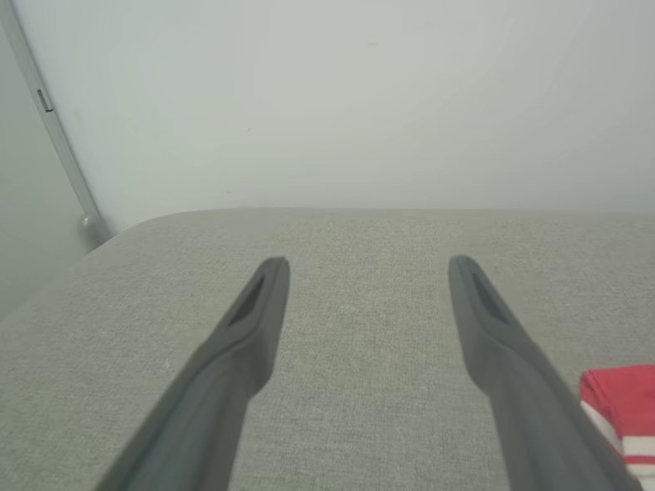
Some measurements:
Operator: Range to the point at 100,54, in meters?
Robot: 0.664 meters
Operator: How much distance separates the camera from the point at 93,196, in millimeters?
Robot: 832 millimeters
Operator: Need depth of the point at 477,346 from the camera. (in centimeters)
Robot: 7.8 centimeters
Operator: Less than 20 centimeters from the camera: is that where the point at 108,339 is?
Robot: No
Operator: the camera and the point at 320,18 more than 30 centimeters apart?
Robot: Yes
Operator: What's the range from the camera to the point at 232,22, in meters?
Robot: 0.586 meters
